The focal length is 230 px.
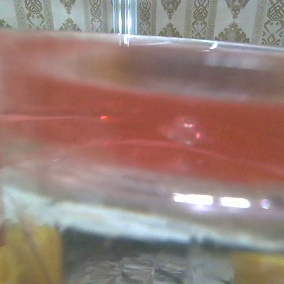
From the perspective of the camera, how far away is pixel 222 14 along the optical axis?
433 mm

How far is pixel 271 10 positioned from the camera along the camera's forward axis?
38.4 cm

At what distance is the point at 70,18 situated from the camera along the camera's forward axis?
463 mm

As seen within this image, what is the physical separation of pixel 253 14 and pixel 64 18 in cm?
35.5

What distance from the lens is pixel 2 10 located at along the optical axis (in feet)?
1.21

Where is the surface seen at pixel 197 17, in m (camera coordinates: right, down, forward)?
(0.113, -0.254, 0.463)

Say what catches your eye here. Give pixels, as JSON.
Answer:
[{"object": "pink cup", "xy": [154, 118]}]

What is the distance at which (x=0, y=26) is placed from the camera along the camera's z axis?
14.66 inches

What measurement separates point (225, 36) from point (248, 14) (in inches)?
2.03

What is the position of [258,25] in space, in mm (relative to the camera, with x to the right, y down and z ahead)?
(209, -209, 403)

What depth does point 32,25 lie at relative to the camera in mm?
410

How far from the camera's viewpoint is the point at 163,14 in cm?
50.6

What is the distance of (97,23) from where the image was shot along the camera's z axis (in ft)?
1.70
